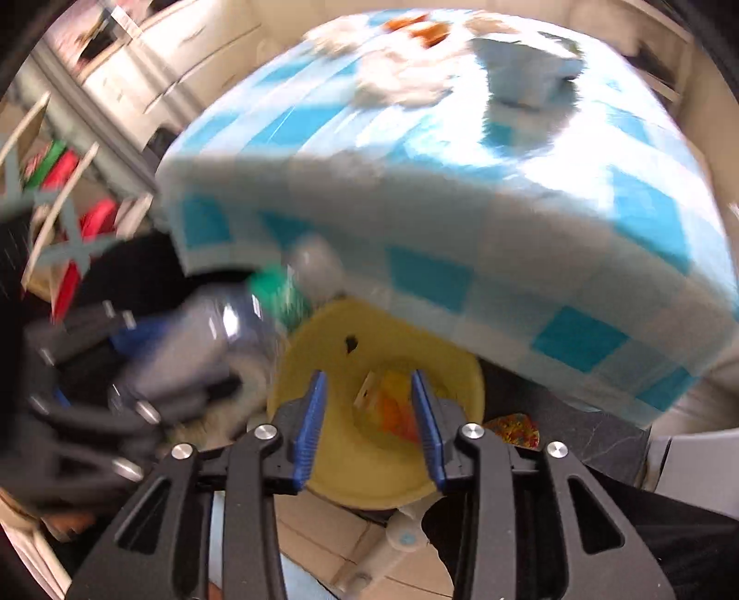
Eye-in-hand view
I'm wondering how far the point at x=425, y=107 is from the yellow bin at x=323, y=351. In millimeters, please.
273 millimeters
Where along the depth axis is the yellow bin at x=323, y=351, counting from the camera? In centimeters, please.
33.0 centimeters
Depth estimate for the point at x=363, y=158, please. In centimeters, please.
12.3 centimeters
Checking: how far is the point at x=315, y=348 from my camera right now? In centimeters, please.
31.5 centimeters
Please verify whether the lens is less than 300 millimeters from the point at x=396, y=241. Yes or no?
yes
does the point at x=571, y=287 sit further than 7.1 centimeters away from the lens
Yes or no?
yes
